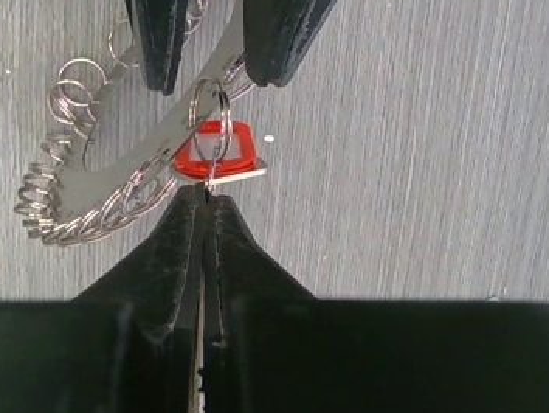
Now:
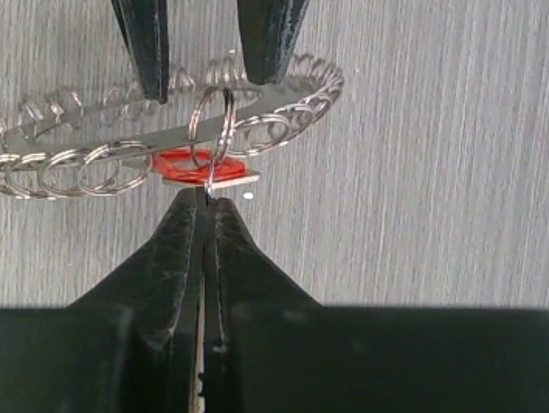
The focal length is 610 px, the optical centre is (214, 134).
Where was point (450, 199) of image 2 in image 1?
[483, 144]
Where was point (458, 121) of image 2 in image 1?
[495, 61]
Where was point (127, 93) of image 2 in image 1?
hidden
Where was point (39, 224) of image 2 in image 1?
[49, 166]
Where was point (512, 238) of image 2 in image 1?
[547, 185]
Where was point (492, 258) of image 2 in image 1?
[524, 206]
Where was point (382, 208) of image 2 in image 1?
[410, 153]
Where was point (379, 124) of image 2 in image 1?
[410, 64]
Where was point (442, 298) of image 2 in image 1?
[470, 247]
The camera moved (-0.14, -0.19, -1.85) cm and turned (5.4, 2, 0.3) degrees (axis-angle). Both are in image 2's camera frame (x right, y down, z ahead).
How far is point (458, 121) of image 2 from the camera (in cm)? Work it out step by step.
In image 1: (495, 61)
Lens distortion: small
With the camera's turn undone = (495, 61) rotated by (-5.4, -2, -0.3) degrees = (468, 118)
Disparity in x = 468 - 458 = 10 px
Pixels from centre = 468 - 214 = 254 px
Depth = (focal length * move right - pixels from centre * move ahead) / disparity = (610 * (-0.14) - 254 * (-1.85)) / 10 = (-85.4 - (-469.9)) / 10 = 384.5 / 10 = 38.5 cm
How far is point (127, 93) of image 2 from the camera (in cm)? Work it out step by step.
In image 1: hidden, so can't triangulate
Estimated depth ~ 30.5 cm
